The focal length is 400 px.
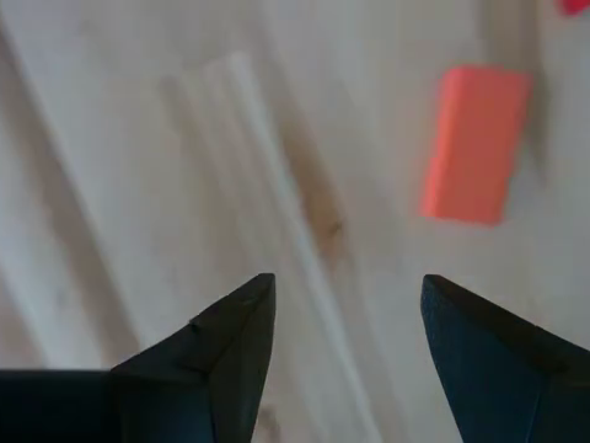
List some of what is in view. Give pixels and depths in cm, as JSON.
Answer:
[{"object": "orange block", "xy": [477, 145], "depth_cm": 15.5}]

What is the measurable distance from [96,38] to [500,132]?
0.166 m

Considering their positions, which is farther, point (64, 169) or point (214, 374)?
point (64, 169)

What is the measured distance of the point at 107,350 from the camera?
186 millimetres

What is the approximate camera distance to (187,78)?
6.54 inches

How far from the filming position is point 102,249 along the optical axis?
0.584 feet

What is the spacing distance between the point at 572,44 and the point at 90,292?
0.771 ft

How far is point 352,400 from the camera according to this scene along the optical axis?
7.45 inches

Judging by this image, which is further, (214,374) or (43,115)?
(43,115)

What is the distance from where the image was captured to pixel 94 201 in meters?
0.175

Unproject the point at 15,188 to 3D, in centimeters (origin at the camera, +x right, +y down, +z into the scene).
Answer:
(-11.7, -1.4, 17.4)

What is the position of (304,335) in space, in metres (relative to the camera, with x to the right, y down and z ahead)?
(0.005, 0.053, 0.184)

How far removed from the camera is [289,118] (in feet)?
0.552

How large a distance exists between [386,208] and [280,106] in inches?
2.48

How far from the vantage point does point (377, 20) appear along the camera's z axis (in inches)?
6.35

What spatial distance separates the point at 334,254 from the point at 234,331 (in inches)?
4.32

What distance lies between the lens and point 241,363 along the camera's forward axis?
74 millimetres

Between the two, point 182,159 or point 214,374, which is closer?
point 214,374
